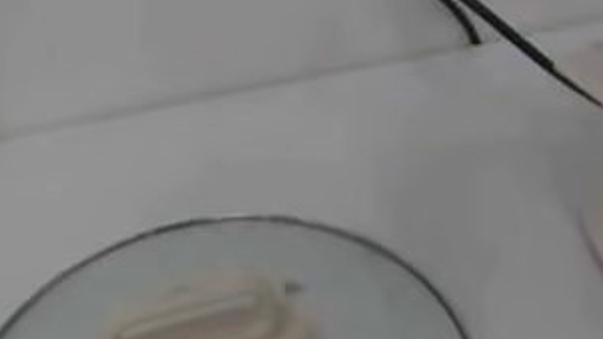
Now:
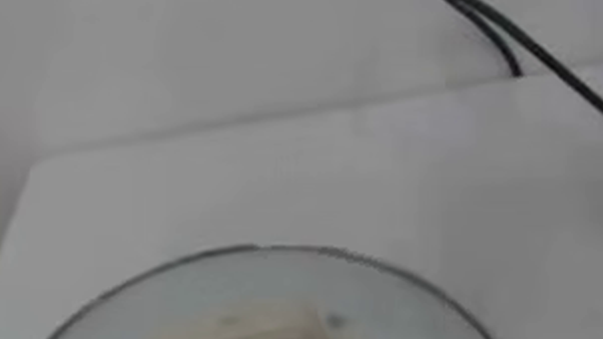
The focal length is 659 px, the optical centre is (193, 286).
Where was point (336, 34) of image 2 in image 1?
[292, 7]
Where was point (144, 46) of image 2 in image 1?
[100, 23]
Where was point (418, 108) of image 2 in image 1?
[375, 79]
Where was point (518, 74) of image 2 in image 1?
[475, 42]
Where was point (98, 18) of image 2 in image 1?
out of view
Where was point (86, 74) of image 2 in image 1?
[43, 53]
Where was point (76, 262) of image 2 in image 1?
[37, 241]
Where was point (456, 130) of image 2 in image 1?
[412, 99]
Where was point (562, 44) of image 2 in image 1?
[515, 12]
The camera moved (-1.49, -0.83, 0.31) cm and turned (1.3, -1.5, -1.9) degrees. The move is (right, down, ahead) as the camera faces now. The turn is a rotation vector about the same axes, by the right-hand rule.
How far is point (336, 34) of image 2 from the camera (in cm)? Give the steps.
In image 1: (292, 7)
Lens distortion: small
Corrected for the turn = (292, 7) rotated by (-1.3, 1.5, 1.9) degrees = (318, 27)
Parallax in x = 318 - 336 = -18 px
Pixels from centre = 318 - 193 = 125 px
Depth = (focal length · move right - pixels from centre · move ahead) / parallax = (659 · (-1.49) - 125 · 0.31) / (-18) = (-981.91 - 38.75) / (-18) = -1020.66 / (-18) = 56.7 cm
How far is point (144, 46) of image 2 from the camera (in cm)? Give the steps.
In image 1: (100, 23)
Lens distortion: small
Corrected for the turn = (100, 23) rotated by (-1.3, 1.5, 1.9) degrees = (127, 38)
Parallax in x = 127 - 144 = -17 px
Pixels from centre = 127 - 193 = -66 px
Depth = (focal length · move right - pixels from centre · move ahead) / parallax = (659 · (-1.49) - (-66) · 0.31) / (-17) = (-981.91 - (-20.46)) / (-17) = -961.45 / (-17) = 56.6 cm
